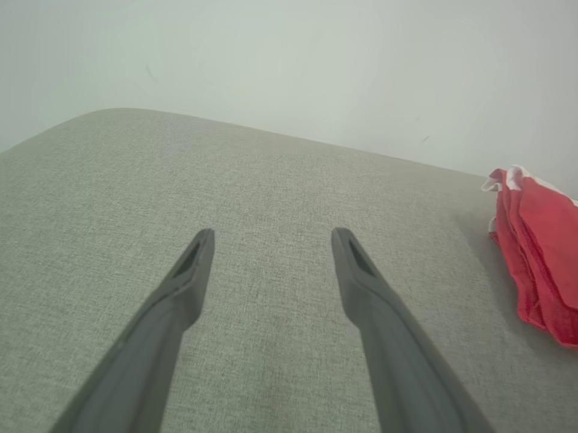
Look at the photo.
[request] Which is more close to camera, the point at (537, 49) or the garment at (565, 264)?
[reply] garment at (565, 264)
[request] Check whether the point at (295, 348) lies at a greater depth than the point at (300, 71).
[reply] nope
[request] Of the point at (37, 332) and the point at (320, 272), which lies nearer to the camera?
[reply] point at (37, 332)
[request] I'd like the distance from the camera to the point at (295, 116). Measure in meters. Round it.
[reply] 0.63
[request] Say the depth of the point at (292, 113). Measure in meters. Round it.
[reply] 0.63
